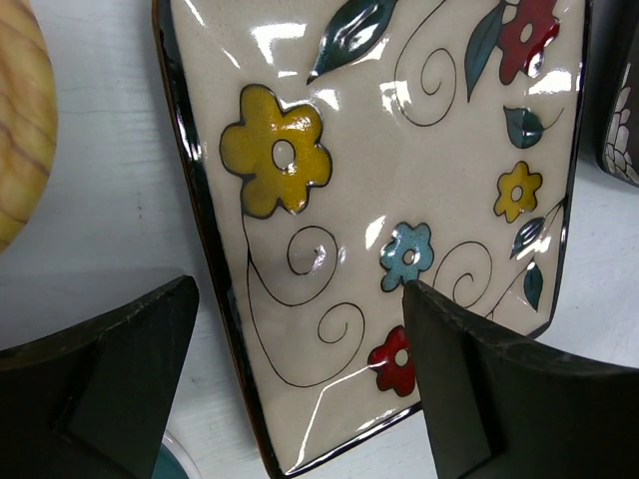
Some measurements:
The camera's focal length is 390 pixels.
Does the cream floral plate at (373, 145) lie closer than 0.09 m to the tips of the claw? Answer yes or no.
yes
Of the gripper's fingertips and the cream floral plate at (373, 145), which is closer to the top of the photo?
the cream floral plate at (373, 145)
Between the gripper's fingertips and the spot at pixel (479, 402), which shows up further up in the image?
the gripper's fingertips
